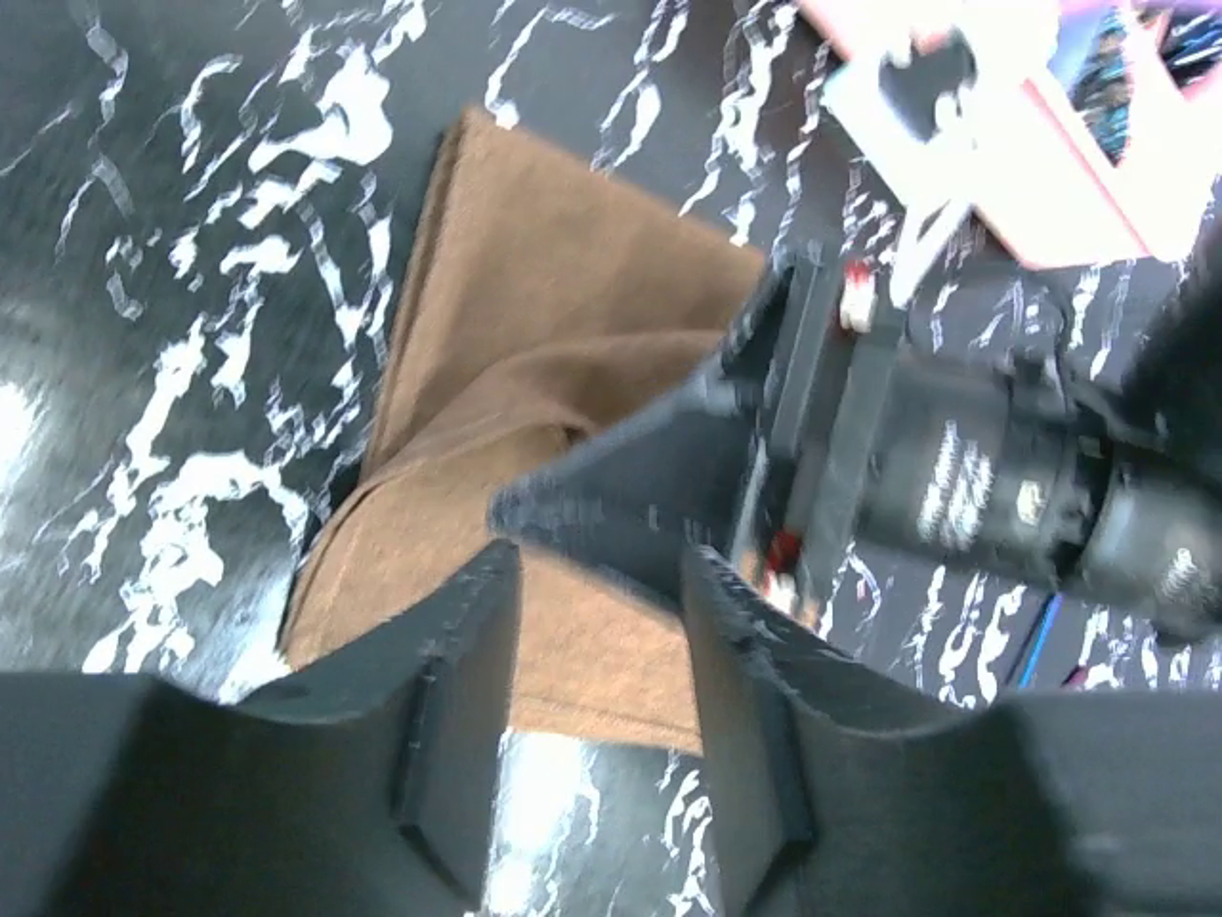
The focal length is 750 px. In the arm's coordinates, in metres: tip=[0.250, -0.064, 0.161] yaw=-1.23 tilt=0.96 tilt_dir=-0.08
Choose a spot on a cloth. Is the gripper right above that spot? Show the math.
Cloth: at (562, 297)
Spot straight below the gripper: (401, 506)
Error right in the picture ≈ 0.066 m
Error up in the picture ≈ 0.086 m
Picture right, in the arm's axes = (cos(yaw), sin(yaw)) = (cos(-1.23), sin(-1.23)) = (0.334, -0.942)
Picture up, in the arm's axes = (-sin(yaw), cos(yaw)) = (0.942, 0.334)
Move = error right × picture right + error up × picture up = 0.066 × (0.334, -0.942) + 0.086 × (0.942, 0.334) = (0.103, -0.033) m
New position = tip + move = (0.250, -0.064) + (0.103, -0.033) = (0.353, -0.097) m
Length of the move = √(0.103² + (-0.033)²) = 0.108 m
Lined up (within 0.02 m)? 0.108 ≥ 0.02, so no
